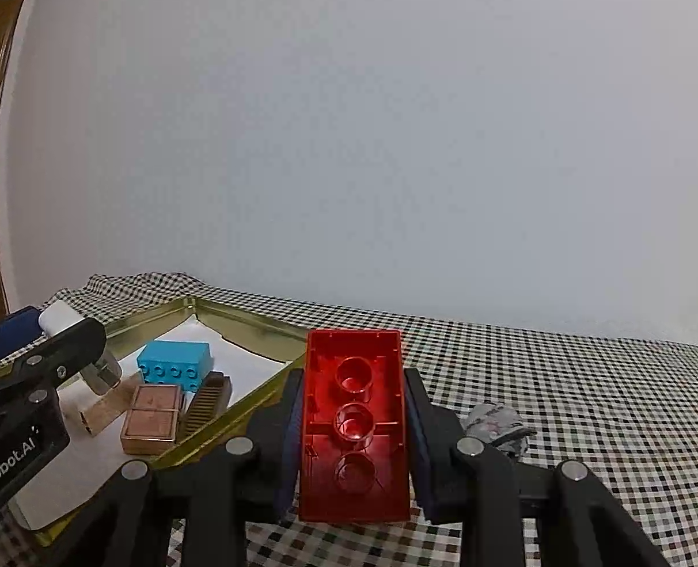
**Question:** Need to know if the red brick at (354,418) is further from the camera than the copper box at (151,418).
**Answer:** no

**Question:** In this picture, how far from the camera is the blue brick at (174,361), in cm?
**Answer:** Approximately 27.4 cm.

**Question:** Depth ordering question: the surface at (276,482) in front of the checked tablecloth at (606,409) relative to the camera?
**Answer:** yes

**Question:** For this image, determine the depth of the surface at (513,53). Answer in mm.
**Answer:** Approximately 345 mm.

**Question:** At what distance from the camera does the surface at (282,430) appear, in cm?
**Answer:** 8.8 cm.

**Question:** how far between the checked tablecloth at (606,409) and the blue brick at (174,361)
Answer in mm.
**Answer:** Roughly 413 mm in a straight line.

